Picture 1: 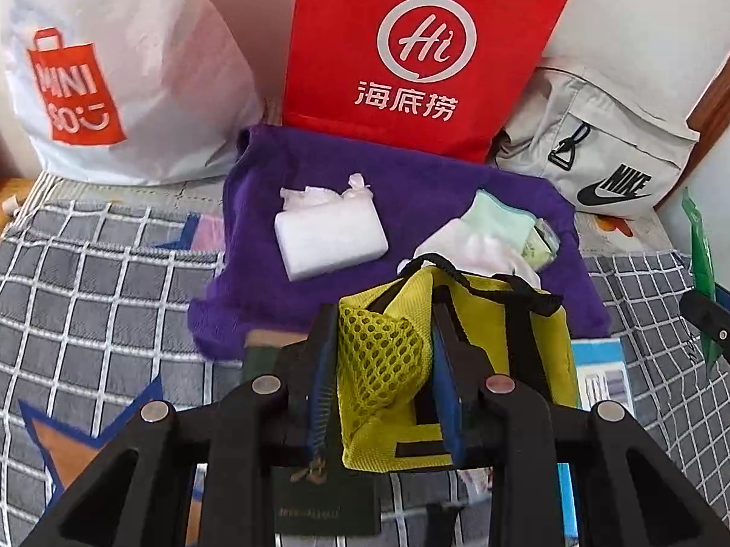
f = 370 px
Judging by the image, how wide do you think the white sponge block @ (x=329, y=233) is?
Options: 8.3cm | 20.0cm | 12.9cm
8.3cm
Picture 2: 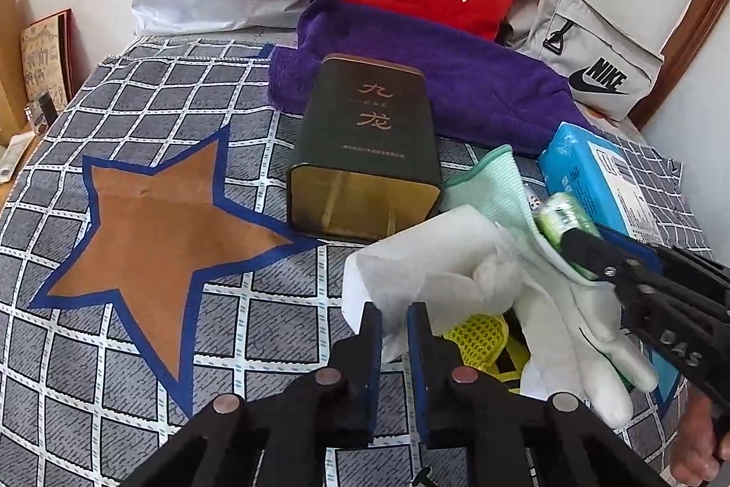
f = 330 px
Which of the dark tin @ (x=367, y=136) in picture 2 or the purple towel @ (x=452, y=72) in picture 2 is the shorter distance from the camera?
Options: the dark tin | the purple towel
the dark tin
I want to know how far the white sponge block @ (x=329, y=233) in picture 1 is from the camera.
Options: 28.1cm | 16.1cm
28.1cm
